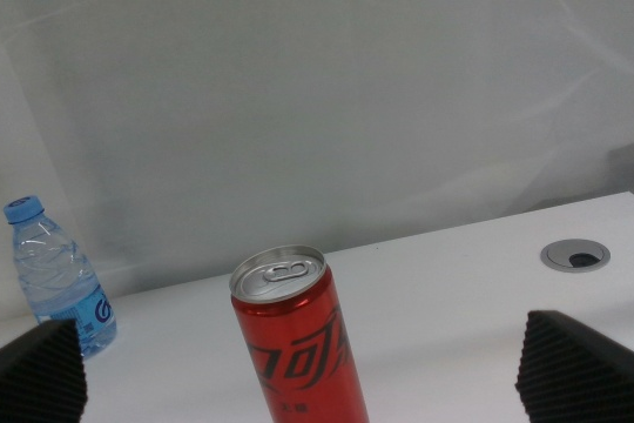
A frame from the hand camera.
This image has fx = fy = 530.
Prompt: For alignment with the bottle, would you move the gripper left or right?
Response: left

Prompt: Need the left-right offset of the can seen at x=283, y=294 wrt the fingertips. I need it in m.
Response: left 0.007 meters

Prompt: Advance the TCP 0.7 meters along its approach direction: would it remain short of the bottle? Return a boolean.
Response: false

